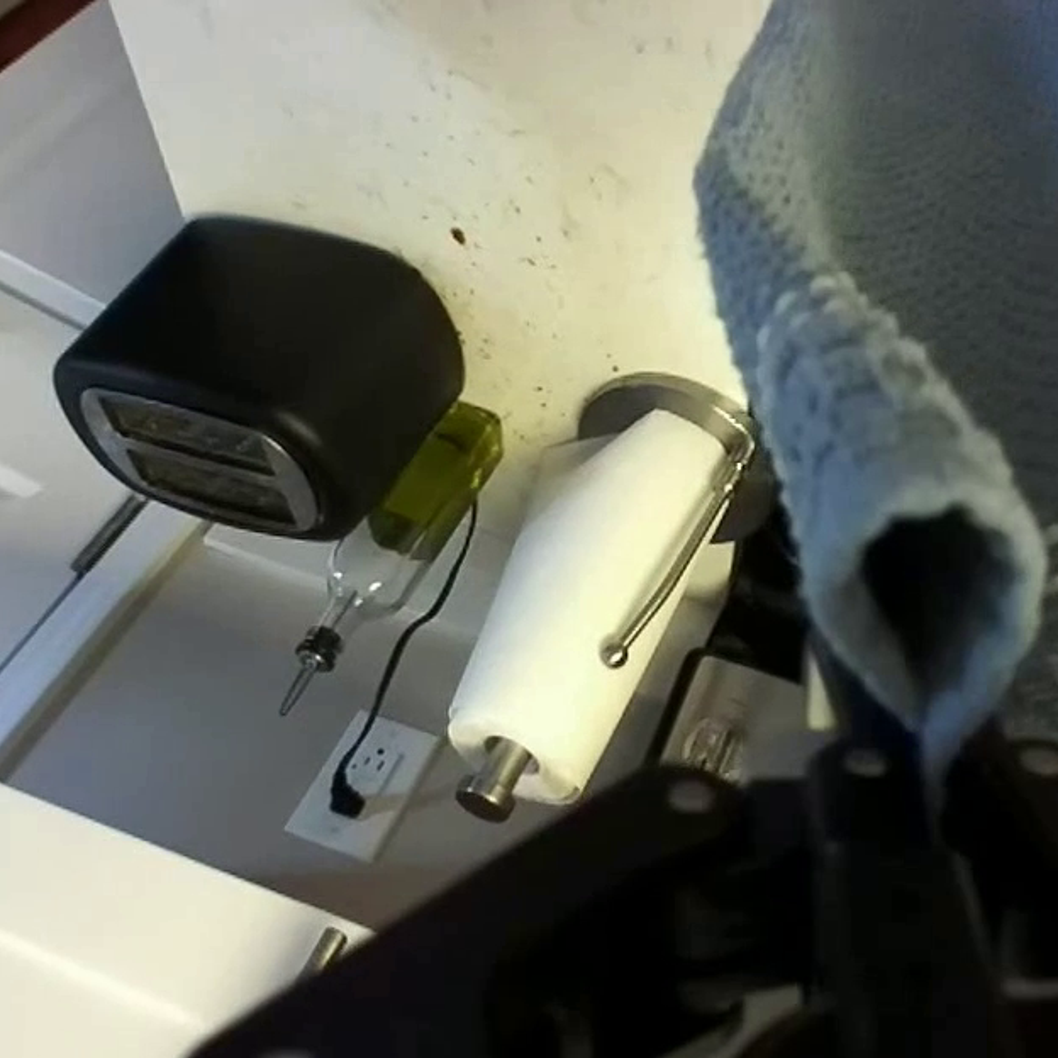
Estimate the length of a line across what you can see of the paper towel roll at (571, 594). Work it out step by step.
Actual size ≈ 12.2 cm
Edge pixels: (506, 567), (664, 634)
Size in the image = √((664 − 506)² + (634 − 567)²) = 172 px
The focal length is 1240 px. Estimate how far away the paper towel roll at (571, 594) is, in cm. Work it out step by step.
Distance from the camera = focal length × actual size / size in the image = 1240 × 12.2 / 172 = 88.0 cm
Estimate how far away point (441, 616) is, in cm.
108.5
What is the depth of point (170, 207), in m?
1.338
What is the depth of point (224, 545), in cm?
115.8
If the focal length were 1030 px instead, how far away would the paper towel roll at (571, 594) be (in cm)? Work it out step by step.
Distance from the camera = focal length × actual size / size in the image = 1030 × 12.2 / 172 = 73.1 cm
